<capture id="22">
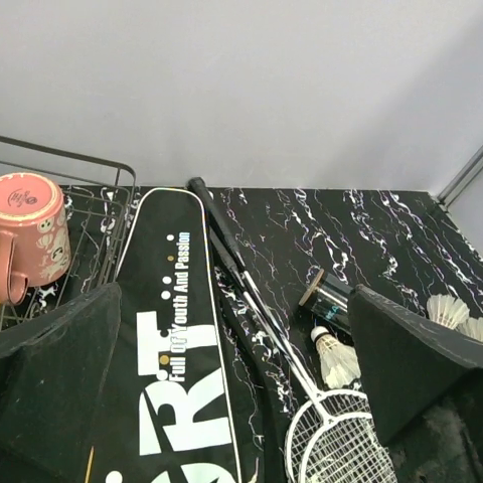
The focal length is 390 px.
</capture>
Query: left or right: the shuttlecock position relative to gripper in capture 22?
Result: Right.
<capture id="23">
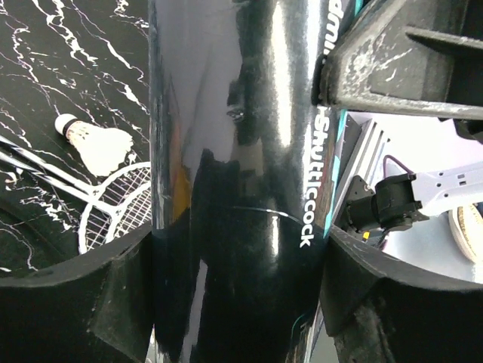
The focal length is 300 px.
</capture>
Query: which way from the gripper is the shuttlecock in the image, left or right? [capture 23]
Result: Left.
